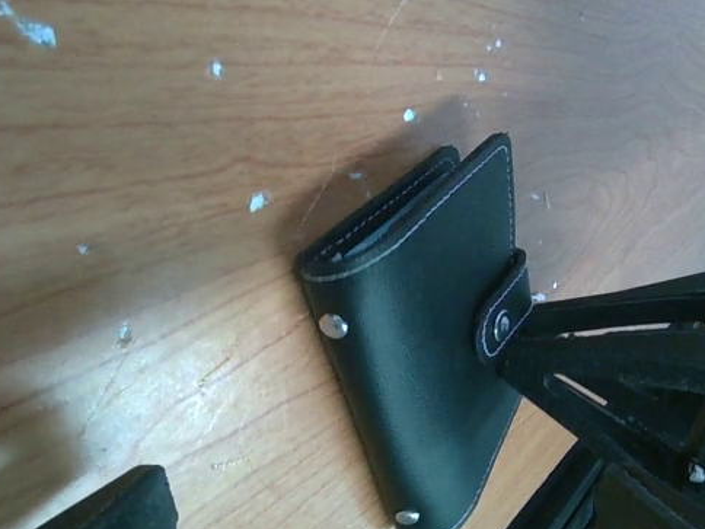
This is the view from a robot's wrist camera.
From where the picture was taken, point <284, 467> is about 14.0 centimeters away.
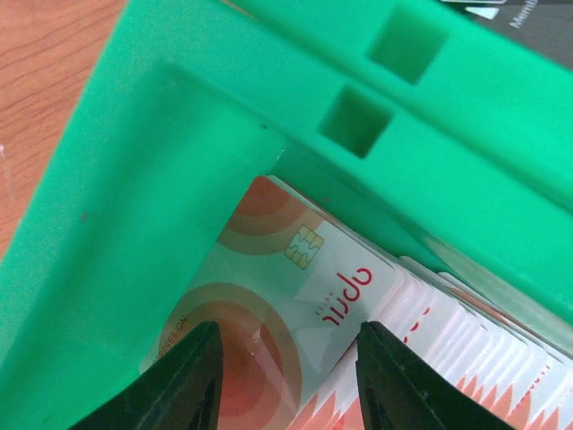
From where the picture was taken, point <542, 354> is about 10.0 centimeters away.
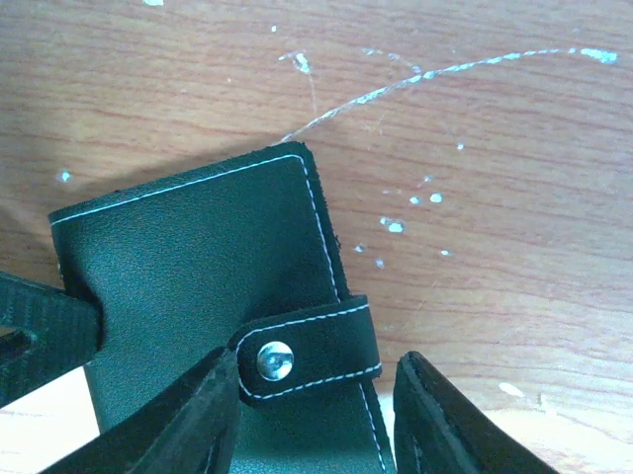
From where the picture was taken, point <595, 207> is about 11.8 centimeters away.
